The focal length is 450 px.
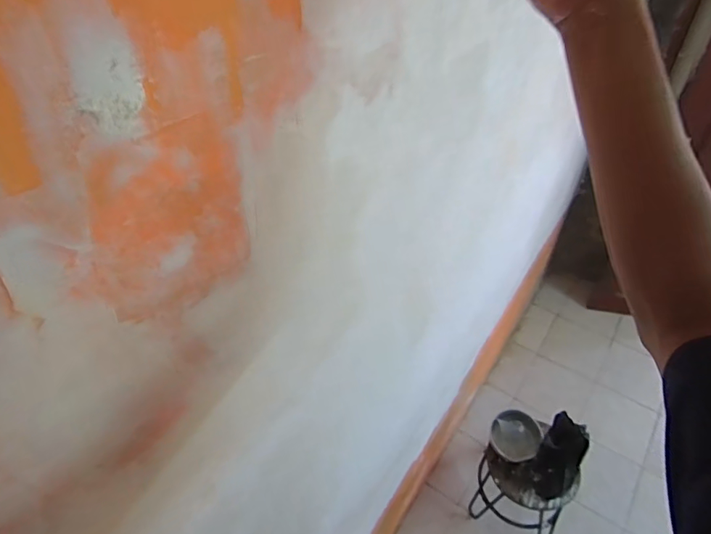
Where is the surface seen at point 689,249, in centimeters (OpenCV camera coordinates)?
(24.5, -1.3, 33.3)

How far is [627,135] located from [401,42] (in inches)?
9.45

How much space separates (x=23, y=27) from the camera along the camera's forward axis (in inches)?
8.05

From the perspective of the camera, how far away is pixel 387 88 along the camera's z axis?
1.559ft

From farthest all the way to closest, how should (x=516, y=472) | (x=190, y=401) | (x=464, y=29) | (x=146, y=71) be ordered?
1. (x=516, y=472)
2. (x=464, y=29)
3. (x=190, y=401)
4. (x=146, y=71)

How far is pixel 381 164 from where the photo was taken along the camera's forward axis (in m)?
0.524

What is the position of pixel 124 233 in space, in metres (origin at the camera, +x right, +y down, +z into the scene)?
(-0.147, -0.021, 0.289)

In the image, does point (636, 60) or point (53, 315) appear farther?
point (636, 60)

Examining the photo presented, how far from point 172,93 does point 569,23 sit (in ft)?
0.869

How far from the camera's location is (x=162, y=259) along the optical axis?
324 millimetres

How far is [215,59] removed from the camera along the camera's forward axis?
0.955ft

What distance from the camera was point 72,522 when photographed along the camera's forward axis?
14.29 inches

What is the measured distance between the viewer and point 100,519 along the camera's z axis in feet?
1.268

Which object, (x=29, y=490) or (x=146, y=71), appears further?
(x=29, y=490)

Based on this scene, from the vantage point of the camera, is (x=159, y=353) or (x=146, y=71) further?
(x=159, y=353)

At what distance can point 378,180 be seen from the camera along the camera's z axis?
531mm

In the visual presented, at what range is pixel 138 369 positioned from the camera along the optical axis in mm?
346

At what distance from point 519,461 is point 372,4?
1.740m

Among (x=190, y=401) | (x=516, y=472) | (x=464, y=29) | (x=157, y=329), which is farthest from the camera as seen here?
(x=516, y=472)

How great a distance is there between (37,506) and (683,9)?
234.6 cm

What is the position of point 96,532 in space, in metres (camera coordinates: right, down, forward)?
(-0.223, 0.229, 0.391)

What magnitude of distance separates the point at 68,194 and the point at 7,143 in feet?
0.131

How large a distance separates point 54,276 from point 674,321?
42.0 centimetres
